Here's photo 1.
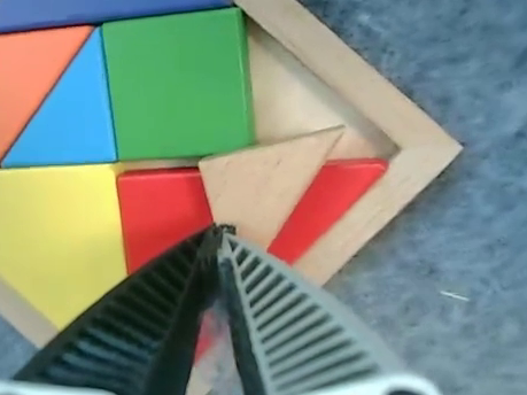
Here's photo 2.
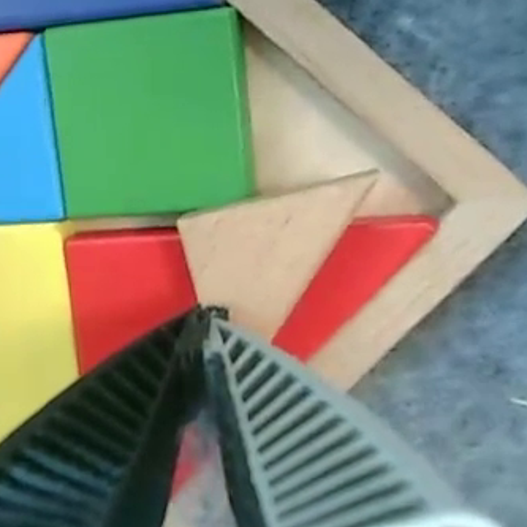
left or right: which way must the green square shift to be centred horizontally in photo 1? right
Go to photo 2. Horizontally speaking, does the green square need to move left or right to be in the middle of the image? right
